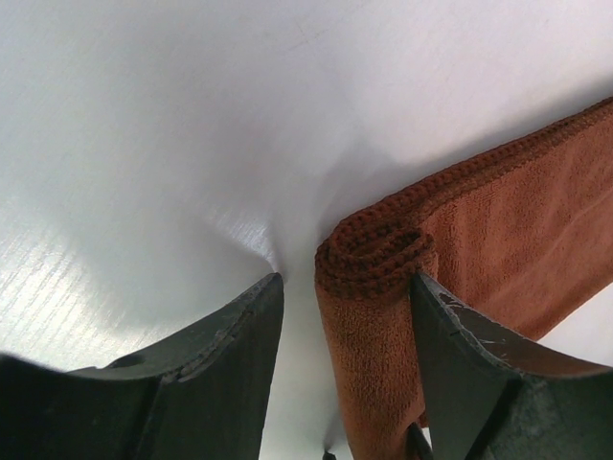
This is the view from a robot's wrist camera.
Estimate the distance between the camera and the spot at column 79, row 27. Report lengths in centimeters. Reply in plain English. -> About 9.3 cm.
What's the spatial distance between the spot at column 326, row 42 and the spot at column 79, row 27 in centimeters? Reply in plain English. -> About 6.2 cm.
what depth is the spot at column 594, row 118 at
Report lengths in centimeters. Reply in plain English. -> Depth: 19.4 cm.
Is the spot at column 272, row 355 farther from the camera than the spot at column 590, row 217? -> No.
